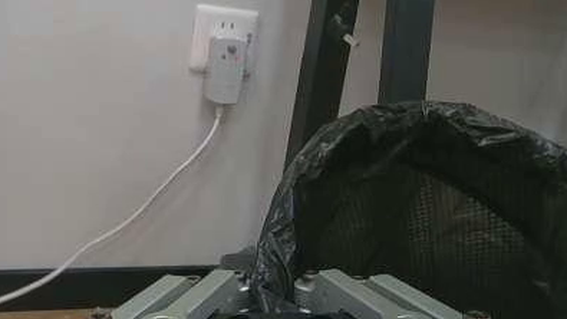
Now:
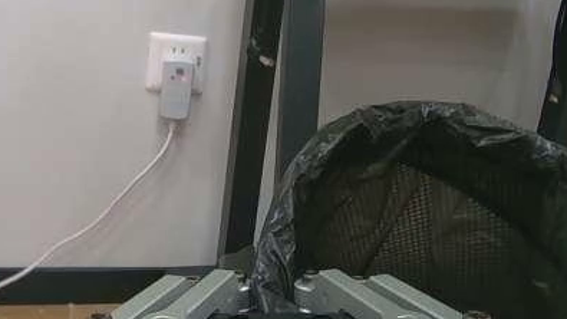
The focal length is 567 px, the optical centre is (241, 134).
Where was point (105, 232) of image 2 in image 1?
[139, 229]
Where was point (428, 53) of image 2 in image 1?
[489, 35]
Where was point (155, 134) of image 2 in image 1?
[198, 121]
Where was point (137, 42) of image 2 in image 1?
[181, 17]
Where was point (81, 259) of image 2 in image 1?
[111, 259]
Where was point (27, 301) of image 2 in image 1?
[52, 306]
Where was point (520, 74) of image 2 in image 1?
out of view
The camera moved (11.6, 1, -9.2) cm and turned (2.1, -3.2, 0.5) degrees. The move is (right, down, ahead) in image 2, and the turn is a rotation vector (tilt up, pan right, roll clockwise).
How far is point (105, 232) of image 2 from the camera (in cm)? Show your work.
In image 1: (139, 229)
Lens distortion: small
Without the rotation = (139, 229) rotated by (-2.1, 3.2, -0.5) degrees = (172, 250)
Shift in x = 172 − 105 = 67 px
Pixels from centre = 172 − 241 = -69 px
Depth = (focal length × move right − pixels from centre × move ahead) ÷ shift = (567 × 11.6 − (-69) × (-9.2)) ÷ 67 = (6577.2 − 634.8) ÷ 67 = 5942.4 ÷ 67 = 88.7 cm
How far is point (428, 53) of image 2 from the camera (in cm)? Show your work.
In image 1: (489, 35)
Lens distortion: small
Without the rotation = (489, 35) rotated by (-2.1, 3.2, -0.5) degrees = (525, 52)
Shift in x = 525 − 428 = 97 px
Pixels from centre = 525 − 241 = 284 px
Depth = (focal length × move right − pixels from centre × move ahead) ÷ shift = (567 × 11.6 − 284 × (-9.2)) ÷ 97 = (6577.2 − (-2612.8)) ÷ 97 = 9190 ÷ 97 = 94.7 cm
